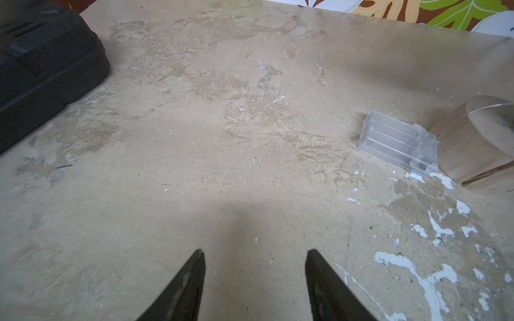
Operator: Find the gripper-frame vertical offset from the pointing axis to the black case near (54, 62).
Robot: Up 3.4 inches
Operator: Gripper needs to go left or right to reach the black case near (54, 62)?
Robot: Left
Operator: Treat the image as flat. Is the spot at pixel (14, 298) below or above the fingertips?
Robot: Below
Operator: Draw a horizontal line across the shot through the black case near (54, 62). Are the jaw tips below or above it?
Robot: Below
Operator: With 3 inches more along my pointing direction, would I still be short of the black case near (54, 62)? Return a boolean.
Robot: True
